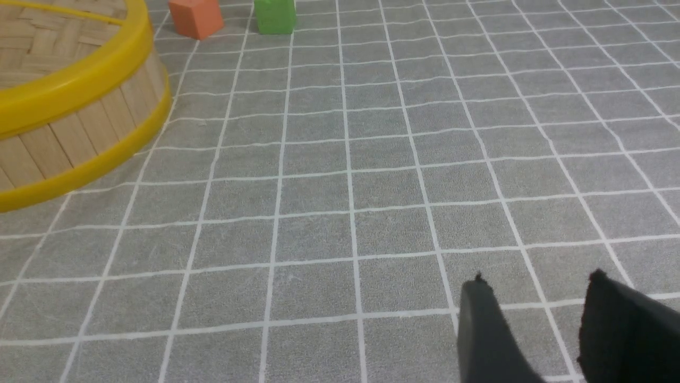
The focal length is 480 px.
Query: Does the point at (322, 55) sit beyond the 700 mm mark from the camera?
Options: Yes | No
Result: No
Query: Which would the camera see as farther away: the point at (222, 341) or the point at (495, 147)?
Options: the point at (222, 341) | the point at (495, 147)
Result: the point at (495, 147)
Query: how far apart the point at (322, 55) and the point at (2, 212)
Options: 294 mm | 472 mm
Result: 294 mm
Query: Give the depth of the point at (376, 93) relative to the camera.
Options: 415 mm | 196 mm
Result: 415 mm
Query: So how far away from us is the point at (428, 238) in this picture?
Options: 207 mm | 292 mm
Result: 292 mm
Query: What's the depth of the point at (474, 177) in this frame?
Options: 140 mm | 215 mm | 329 mm
Result: 329 mm
Query: The point at (2, 212) closer than 490 mm to the lens?
Options: No | Yes
Result: Yes
